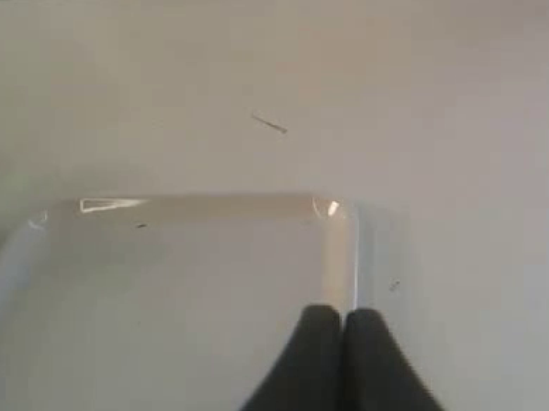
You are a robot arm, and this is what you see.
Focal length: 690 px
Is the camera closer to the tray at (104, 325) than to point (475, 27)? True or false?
True
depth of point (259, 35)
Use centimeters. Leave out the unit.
55.8
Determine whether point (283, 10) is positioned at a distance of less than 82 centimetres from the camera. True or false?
True
